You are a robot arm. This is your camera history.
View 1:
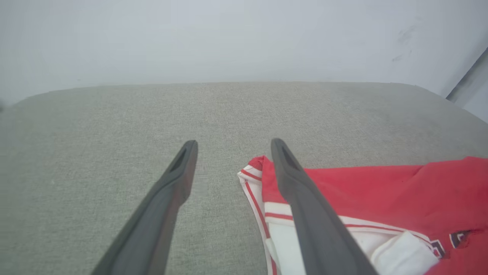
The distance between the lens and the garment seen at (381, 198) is 22.1 cm.
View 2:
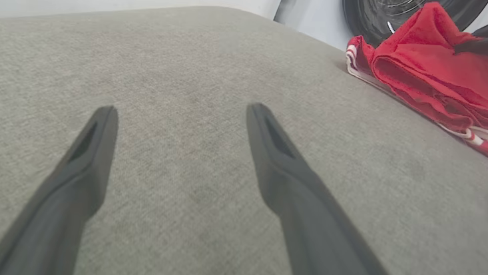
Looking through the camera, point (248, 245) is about 14.2 cm away.
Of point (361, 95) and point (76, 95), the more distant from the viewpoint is point (361, 95).
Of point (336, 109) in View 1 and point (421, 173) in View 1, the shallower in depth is point (421, 173) in View 1.
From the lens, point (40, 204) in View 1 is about 18.3 cm away.
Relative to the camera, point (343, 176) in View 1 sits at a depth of 23.7 cm.
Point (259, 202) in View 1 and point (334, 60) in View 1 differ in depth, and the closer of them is point (259, 202) in View 1.
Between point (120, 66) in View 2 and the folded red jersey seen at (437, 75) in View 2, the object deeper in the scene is the folded red jersey seen at (437, 75) in View 2.
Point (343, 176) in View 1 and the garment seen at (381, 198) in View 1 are 4.7 cm apart.
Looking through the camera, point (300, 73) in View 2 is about 33.4 cm away.
